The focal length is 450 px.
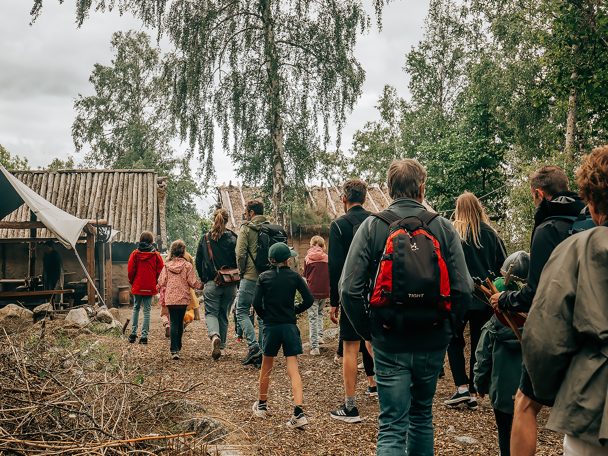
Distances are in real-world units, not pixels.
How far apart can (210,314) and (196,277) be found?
2.23ft

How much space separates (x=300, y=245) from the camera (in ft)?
67.6

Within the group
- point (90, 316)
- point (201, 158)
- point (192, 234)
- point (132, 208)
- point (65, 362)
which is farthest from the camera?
point (192, 234)

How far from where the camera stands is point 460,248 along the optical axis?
8.43 ft

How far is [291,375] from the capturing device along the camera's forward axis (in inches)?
158

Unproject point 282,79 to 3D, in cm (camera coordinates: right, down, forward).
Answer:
(-60, -402, 1221)

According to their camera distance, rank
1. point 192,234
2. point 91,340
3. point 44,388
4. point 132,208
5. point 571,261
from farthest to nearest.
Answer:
point 192,234 → point 132,208 → point 91,340 → point 44,388 → point 571,261

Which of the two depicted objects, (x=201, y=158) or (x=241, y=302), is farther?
(x=201, y=158)

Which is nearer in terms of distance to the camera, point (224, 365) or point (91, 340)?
point (224, 365)

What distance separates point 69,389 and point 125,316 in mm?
10588

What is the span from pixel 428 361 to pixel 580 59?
8305mm

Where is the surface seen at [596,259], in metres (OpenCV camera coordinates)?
(0.93, 0.10, 1.49)

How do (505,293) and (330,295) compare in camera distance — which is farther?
(330,295)

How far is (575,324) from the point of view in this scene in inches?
58.5

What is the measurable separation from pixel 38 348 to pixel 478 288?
3888 millimetres

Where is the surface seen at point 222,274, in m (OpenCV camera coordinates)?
(-1.14, 0.65, 6.29)

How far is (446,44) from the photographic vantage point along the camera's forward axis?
943 inches

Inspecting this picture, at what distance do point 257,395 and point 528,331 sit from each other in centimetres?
374

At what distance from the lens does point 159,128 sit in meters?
26.1

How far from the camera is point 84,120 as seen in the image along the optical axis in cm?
2600

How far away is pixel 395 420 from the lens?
229 cm

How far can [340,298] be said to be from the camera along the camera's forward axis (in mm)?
2547

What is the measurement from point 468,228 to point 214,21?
10087 mm
